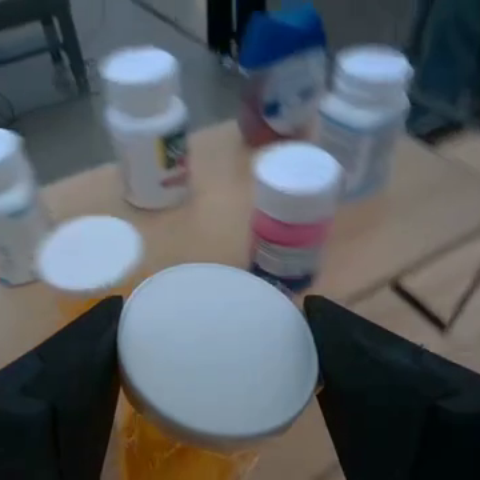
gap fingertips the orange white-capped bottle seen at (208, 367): 0.022 meters
